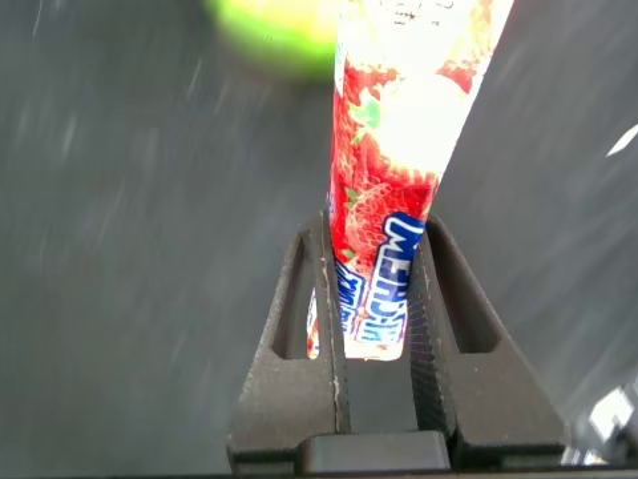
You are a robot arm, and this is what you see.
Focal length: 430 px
1. Which sits in front relative to the camera, the packet at (x=392, y=147) or the green fruit at (x=267, y=27)?
packet
2. What's the distance from my viewpoint to pixel (x=628, y=189) in cm? Number only.
28.7
3. From the camera, how far is pixel (x=20, y=140) in cm? Number only.
17.1
4. need distance the green fruit at (x=267, y=27) to the packet at (x=392, y=147)
I need it in cm. Number only.
9.1
5. how far is it pixel (x=497, y=308) to pixel (x=20, y=140)
I need it in cm. Number only.
26.7
